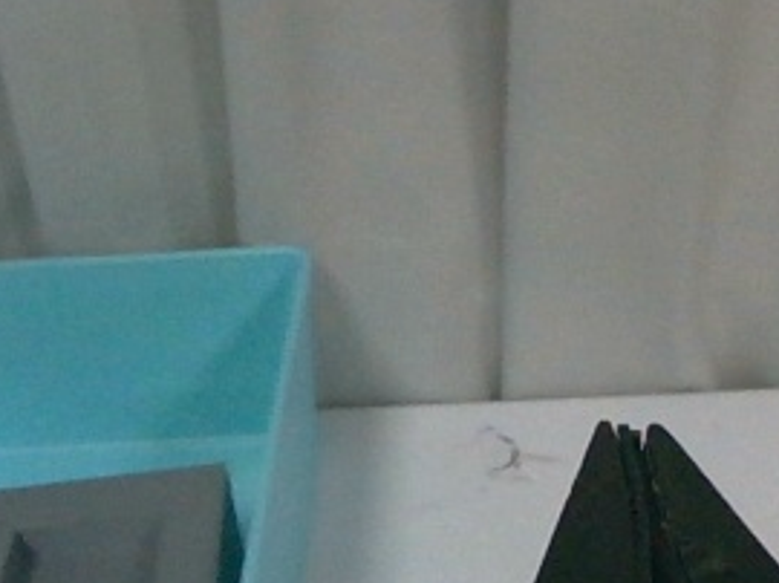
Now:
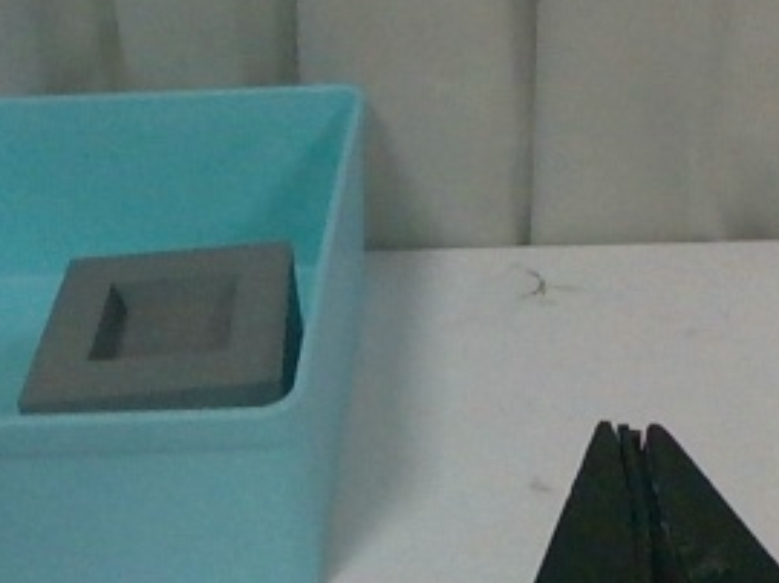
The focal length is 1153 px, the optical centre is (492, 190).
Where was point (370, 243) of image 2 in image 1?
[323, 405]
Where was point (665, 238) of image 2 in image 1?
[650, 386]
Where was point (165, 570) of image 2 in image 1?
out of view
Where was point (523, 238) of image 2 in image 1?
[494, 389]
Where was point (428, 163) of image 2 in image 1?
[386, 318]
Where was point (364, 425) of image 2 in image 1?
out of view
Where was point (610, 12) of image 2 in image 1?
[587, 165]
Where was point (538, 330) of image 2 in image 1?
[512, 515]
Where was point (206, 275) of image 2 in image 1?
[126, 514]
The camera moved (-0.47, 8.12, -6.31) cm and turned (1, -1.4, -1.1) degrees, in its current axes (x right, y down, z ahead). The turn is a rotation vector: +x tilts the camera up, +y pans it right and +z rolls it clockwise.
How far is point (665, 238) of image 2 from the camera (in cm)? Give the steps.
In image 1: (650, 386)
Lens distortion: small
Corrected for the turn = (650, 386) rotated by (-1, 1.4, 1.1) degrees = (675, 411)
Shift in y = 411 - 238 = 173 px
Pixels from centre = 411 - 190 = 221 px
Depth = (focal length × move down - pixels from centre × move ahead) / shift = (1153 × 8.12 - 221 × (-6.31)) / 173 = (9362.36 - (-1394.51)) / 173 = 10756.87 / 173 = 62.2 cm
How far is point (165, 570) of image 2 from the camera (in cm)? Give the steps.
In image 1: out of view, so can't triangulate
Estimated depth ≈ 39.5 cm
